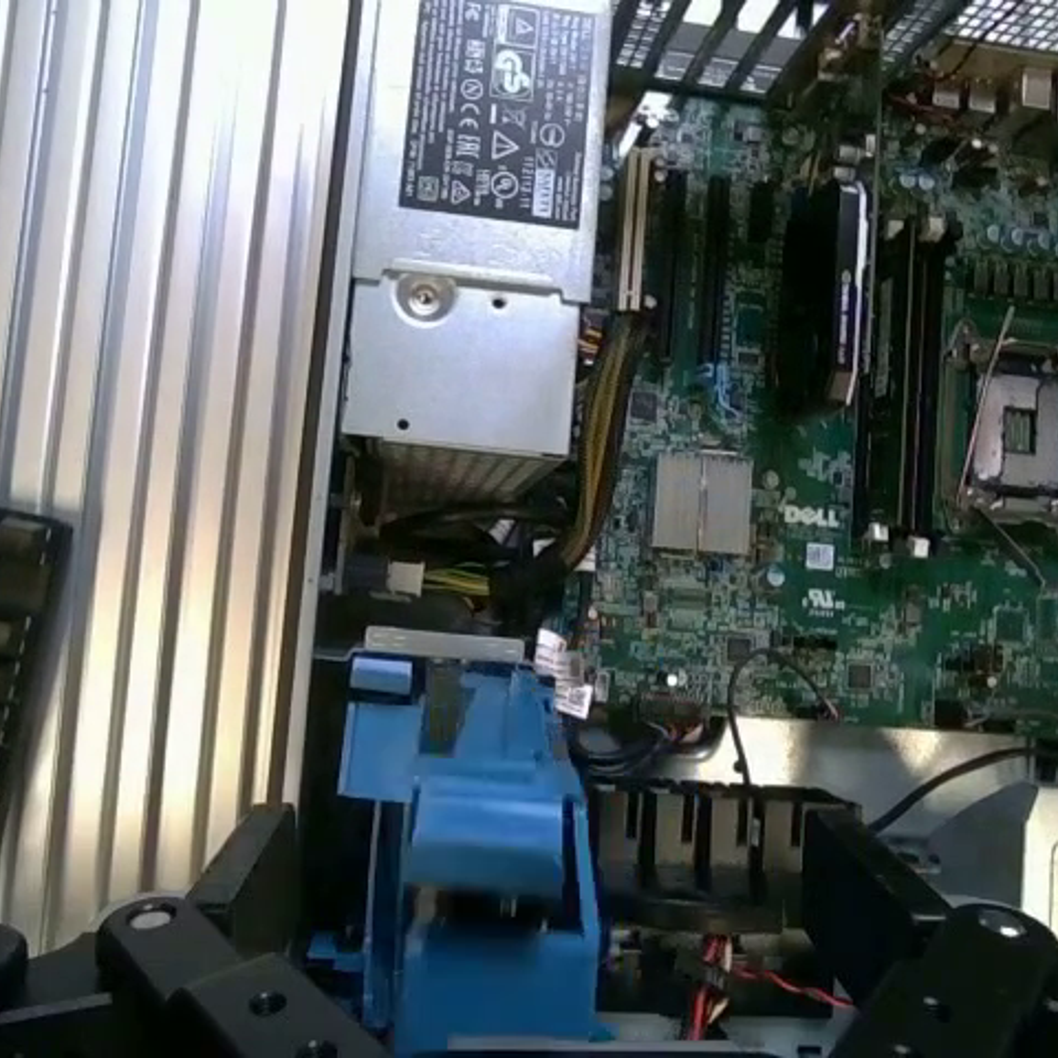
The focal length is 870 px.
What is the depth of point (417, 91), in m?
0.239
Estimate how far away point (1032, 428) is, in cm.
41.0
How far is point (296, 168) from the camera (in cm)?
40.8
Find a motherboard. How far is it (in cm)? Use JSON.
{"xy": [887, 519], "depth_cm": 38.8}
